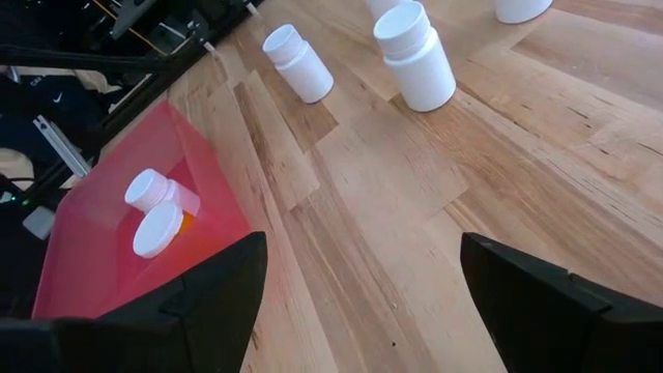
Query: For the small cylindrical pill bottle located at 406,35 to have a smaller x coordinate than the white cap located at 160,226, which way must the x-axis increase across the image: right or left?
Result: left
Query: Is the pixel column number of the white cap located at 160,226 higher than that of the image's centre column?
Result: no
